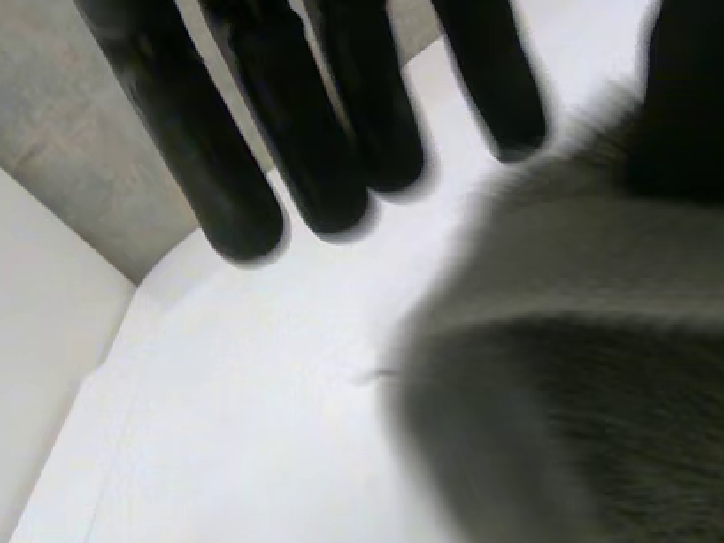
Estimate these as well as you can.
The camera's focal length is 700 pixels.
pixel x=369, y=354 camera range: 0.274 m.
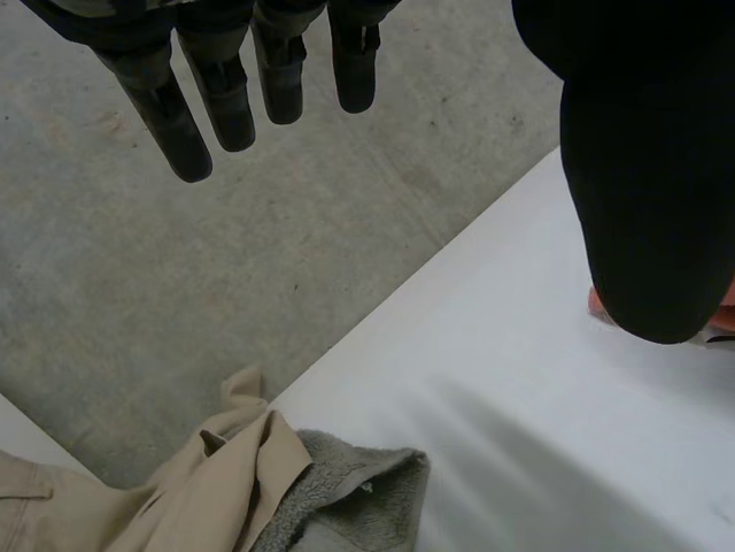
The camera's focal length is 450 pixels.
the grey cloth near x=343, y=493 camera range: 0.250 m.
